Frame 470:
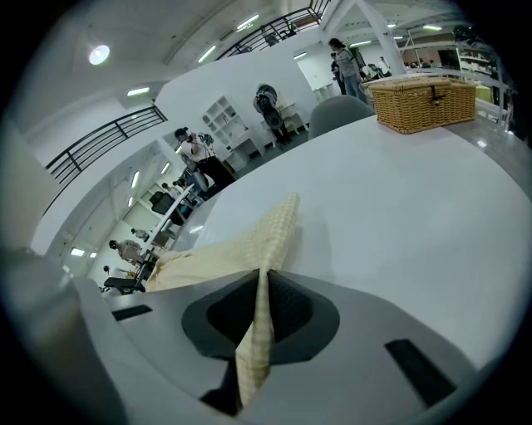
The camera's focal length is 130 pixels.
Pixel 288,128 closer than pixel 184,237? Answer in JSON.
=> {"result": false}
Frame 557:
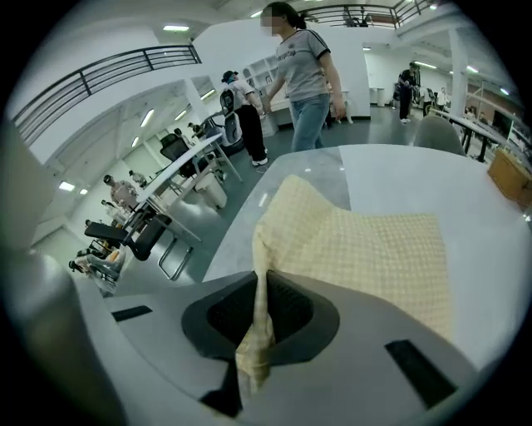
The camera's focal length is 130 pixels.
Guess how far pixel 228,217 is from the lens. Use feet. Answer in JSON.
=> {"result_ft": 4.8}
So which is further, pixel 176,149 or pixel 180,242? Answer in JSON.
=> {"result": "pixel 176,149"}
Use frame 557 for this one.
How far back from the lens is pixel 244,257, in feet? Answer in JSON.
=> {"result_ft": 0.7}
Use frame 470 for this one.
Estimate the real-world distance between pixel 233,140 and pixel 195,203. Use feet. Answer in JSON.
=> {"result_ft": 7.3}
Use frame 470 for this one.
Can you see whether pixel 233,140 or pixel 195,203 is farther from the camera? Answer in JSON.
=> {"result": "pixel 233,140"}
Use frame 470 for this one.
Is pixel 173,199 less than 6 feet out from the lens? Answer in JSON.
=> {"result": false}
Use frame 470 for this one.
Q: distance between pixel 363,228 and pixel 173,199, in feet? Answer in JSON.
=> {"result_ft": 9.9}
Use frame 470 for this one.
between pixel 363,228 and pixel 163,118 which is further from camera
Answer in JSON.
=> {"result": "pixel 163,118"}
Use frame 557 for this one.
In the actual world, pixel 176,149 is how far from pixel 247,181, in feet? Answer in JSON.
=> {"result_ft": 4.7}
